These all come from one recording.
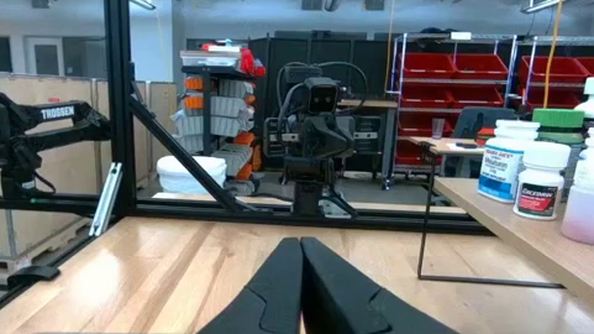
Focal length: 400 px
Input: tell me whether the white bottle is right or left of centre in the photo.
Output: right
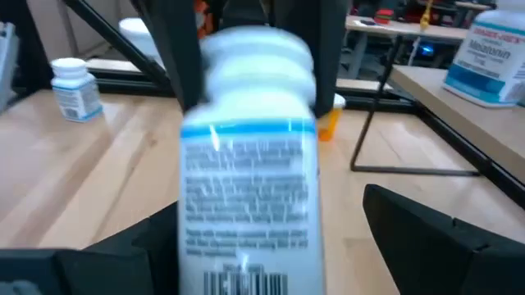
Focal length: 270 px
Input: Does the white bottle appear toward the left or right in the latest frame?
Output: left
